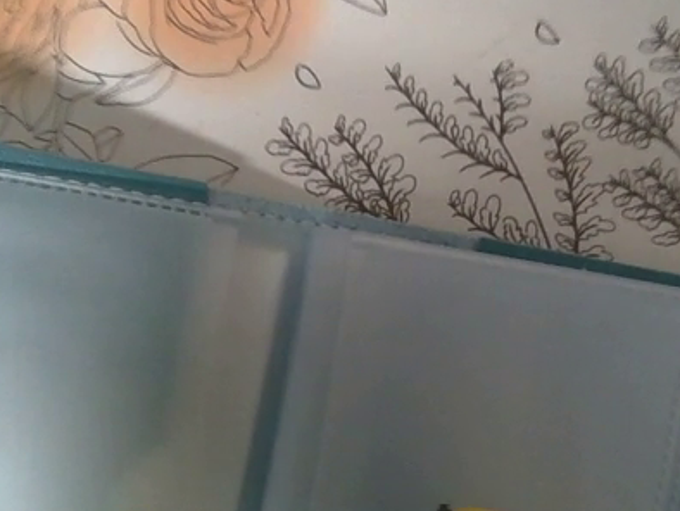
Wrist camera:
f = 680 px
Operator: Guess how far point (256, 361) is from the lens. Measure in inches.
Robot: Looks like 4 inches.
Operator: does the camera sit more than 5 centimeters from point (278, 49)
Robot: yes
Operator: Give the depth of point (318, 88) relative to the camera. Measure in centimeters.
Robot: Approximately 11 centimeters.
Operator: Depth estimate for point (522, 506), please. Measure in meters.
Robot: Depth: 0.10 meters.
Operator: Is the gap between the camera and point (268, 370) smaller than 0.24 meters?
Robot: yes
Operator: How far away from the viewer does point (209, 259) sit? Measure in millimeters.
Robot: 97 millimeters.
